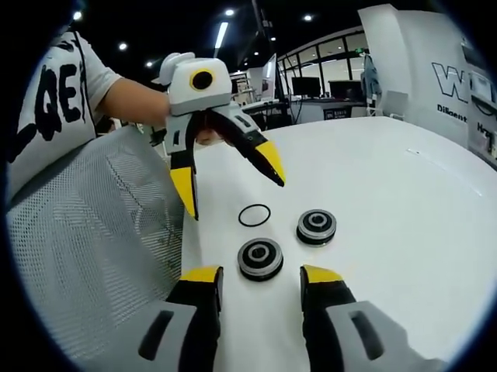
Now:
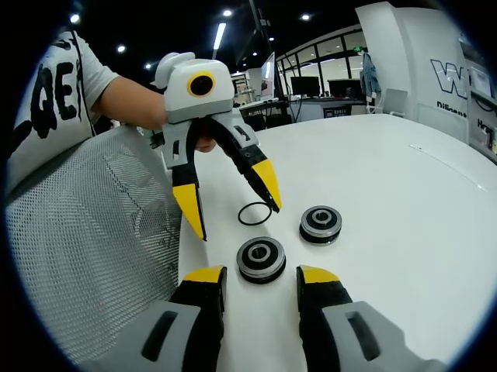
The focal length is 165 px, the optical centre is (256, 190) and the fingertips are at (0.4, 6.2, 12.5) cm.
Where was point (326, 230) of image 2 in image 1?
[321, 232]
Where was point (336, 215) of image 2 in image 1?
[331, 219]
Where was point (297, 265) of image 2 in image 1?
[300, 265]
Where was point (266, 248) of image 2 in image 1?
[265, 248]
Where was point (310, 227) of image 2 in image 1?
[306, 229]
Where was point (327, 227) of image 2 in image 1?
[322, 230]
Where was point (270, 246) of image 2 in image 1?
[269, 247]
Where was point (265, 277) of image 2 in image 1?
[264, 275]
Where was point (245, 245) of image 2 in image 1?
[245, 245]
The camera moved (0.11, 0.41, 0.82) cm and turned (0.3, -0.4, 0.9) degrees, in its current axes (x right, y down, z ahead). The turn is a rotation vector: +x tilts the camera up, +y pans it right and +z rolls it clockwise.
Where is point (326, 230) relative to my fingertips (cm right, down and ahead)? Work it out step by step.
Match in image 1: (321, 232)
Lens distortion: small
With the camera's turn undone = (321, 232) rotated by (-0.3, 0.4, -0.9) degrees = (323, 232)
Parallax in x = 323 − 326 = -3 px, too small to triangulate
Depth by eye ≈ 14.1 cm
Right of the camera ≈ 6.5 cm
Down from the camera ≈ 3.8 cm
Offset = (right, down, depth) − fingertips = (6.5, 3.8, 14.1) − (0.4, 6.2, 12.5) = (6.1, -2.4, 1.6) cm
Between the fingers? no
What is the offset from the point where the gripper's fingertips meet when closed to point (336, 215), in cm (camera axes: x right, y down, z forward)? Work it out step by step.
Match in image 1: (331, 219)
Lens distortion: small
With the camera's turn undone = (331, 219) rotated by (-0.3, 0.4, -0.9) degrees = (333, 219)
Parallax in y = 219 − 215 = 4 px, too small to triangulate
Depth by eye ≈ 15.2 cm
Right of the camera ≈ 8.1 cm
Down from the camera ≈ 2.6 cm
Offset = (right, down, depth) − fingertips = (8.1, 2.6, 15.2) − (0.4, 6.2, 12.5) = (7.7, -3.6, 2.7) cm
Between the fingers? no
